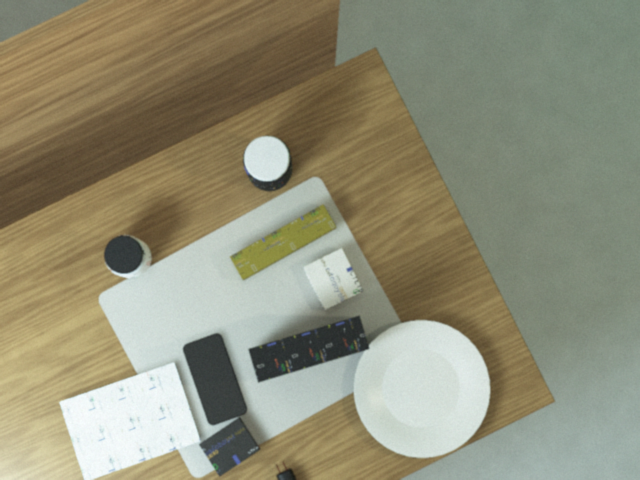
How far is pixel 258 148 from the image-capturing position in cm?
195.1

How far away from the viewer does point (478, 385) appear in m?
2.030

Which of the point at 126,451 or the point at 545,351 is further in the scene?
the point at 545,351

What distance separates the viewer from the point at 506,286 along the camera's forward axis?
2934 mm

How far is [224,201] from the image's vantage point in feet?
6.810

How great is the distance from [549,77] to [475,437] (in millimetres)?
1276

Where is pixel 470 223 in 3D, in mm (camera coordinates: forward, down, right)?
(2948, -44, 398)

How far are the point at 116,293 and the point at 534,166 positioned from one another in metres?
1.341

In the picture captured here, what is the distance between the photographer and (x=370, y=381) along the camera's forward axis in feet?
6.674

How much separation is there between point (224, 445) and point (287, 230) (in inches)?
15.91

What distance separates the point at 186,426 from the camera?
202.6 centimetres

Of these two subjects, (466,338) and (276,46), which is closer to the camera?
(466,338)

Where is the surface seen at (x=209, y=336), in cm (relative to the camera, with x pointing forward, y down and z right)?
(204.3, 17.7, -20.2)

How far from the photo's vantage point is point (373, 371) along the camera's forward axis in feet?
6.680

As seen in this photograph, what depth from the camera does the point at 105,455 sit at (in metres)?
2.021

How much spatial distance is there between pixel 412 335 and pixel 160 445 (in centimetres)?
49.9

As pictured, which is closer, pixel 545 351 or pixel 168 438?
pixel 168 438

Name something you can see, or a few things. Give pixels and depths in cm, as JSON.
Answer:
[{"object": "book", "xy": [130, 421], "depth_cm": 202.6}]
